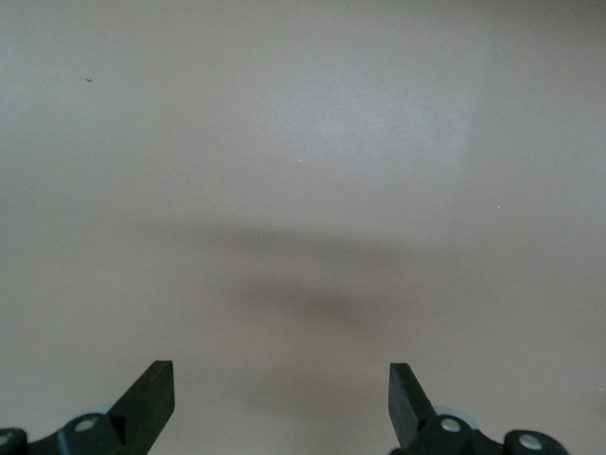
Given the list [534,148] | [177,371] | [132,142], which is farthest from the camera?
[177,371]

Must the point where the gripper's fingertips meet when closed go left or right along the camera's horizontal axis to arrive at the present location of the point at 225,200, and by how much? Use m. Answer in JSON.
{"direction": "left", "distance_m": 0.101}

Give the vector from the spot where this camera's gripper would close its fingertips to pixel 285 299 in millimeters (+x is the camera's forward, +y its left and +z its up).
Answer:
(362, 19, -34)

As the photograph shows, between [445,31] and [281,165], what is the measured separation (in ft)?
0.869

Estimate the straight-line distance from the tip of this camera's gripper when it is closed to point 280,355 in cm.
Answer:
39.7

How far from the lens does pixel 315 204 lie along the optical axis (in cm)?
50.1

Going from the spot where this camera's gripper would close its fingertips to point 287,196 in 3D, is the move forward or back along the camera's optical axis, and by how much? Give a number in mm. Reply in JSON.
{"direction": "forward", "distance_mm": 338}

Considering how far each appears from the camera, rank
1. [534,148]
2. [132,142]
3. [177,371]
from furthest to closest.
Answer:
[177,371], [132,142], [534,148]

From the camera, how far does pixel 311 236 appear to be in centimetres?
50.9

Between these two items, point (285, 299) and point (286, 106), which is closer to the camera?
point (286, 106)

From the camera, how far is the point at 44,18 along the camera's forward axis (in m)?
0.484

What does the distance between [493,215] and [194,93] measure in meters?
0.432

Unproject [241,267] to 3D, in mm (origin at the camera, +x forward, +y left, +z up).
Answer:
(523, 91, -51)

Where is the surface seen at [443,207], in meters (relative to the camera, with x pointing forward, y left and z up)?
(0.491, -0.185, 0.033)

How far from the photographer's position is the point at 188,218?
1.693 ft

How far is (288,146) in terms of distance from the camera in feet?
1.610

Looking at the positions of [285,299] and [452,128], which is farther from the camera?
[285,299]

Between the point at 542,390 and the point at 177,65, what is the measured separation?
0.680 meters

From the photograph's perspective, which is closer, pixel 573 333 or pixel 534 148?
pixel 534 148

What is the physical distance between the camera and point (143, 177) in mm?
510

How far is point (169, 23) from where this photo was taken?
0.474 m

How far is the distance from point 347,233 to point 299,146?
0.441 feet

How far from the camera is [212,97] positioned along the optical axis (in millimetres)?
487

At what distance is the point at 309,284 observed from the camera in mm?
520

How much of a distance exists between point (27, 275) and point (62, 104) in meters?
0.258

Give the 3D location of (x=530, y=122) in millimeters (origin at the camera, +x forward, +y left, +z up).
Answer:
(466, -288, 139)

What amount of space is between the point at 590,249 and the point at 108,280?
26.65 inches
